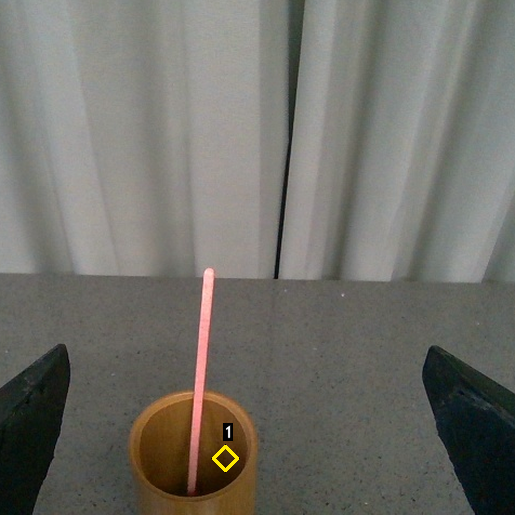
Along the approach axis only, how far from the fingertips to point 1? 0.116 m
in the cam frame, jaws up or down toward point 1 Down
